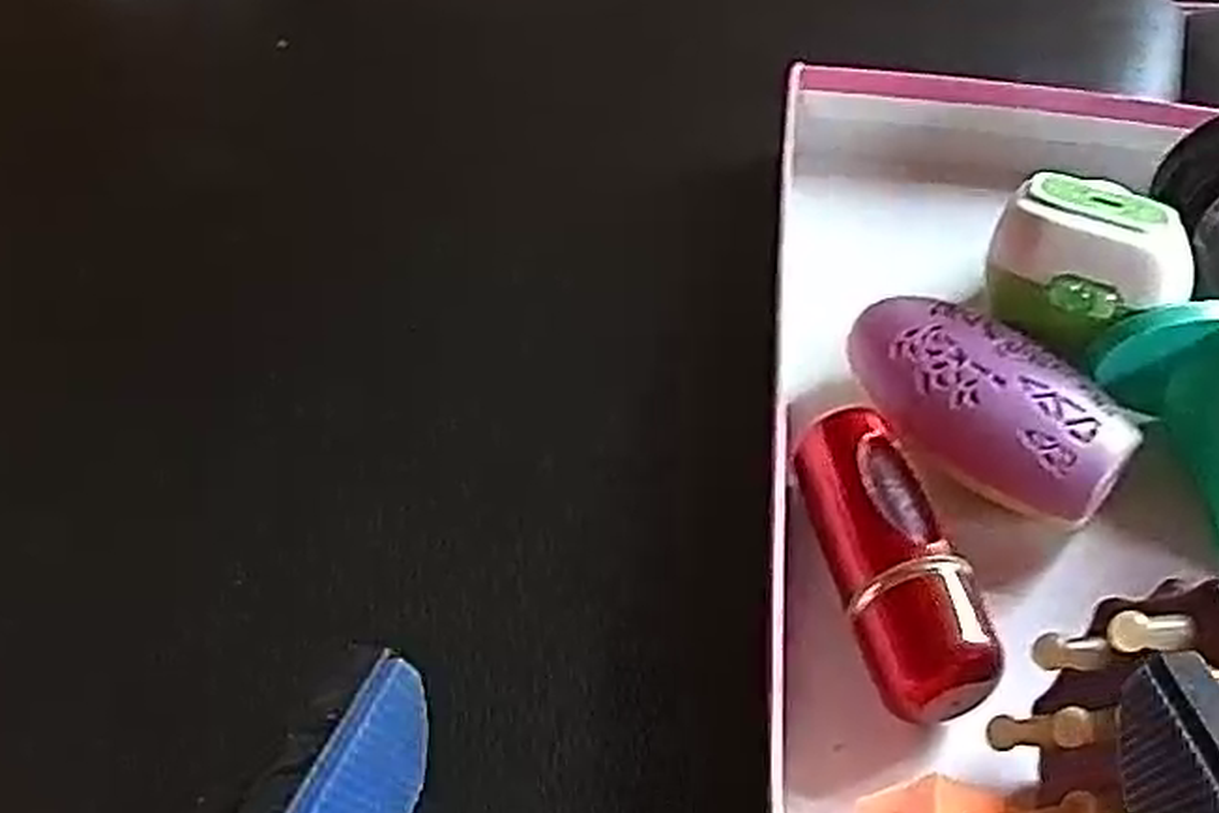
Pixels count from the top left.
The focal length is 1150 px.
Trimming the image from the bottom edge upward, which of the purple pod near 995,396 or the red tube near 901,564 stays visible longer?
the purple pod
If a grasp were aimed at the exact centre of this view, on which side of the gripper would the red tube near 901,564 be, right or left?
right
